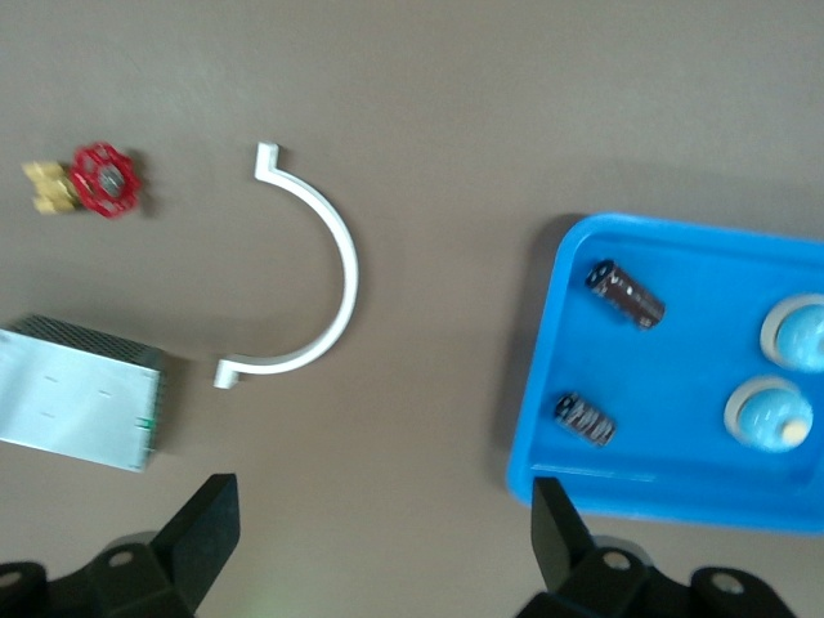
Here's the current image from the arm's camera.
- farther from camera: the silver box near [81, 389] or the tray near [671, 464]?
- The tray.
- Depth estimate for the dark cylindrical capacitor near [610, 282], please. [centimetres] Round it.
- 39 centimetres.
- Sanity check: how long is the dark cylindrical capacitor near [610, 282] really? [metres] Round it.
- 0.07 metres.
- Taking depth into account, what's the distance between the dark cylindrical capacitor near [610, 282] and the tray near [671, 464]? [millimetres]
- 207 millimetres.
